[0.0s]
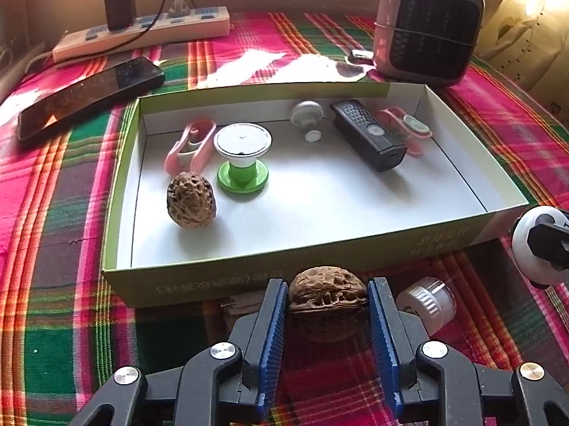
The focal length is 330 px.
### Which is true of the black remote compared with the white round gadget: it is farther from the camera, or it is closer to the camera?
farther

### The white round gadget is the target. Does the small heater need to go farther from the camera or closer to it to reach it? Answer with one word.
closer

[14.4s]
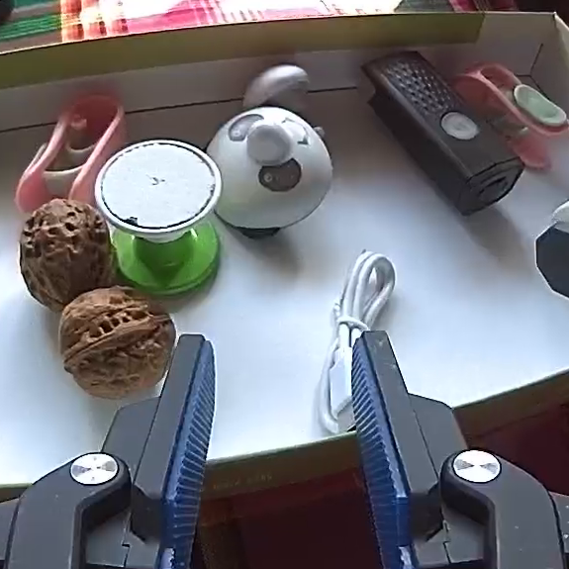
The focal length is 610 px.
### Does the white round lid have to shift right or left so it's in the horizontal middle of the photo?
right

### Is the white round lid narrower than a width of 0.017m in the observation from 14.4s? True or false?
False

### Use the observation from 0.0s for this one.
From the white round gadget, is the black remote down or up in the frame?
up

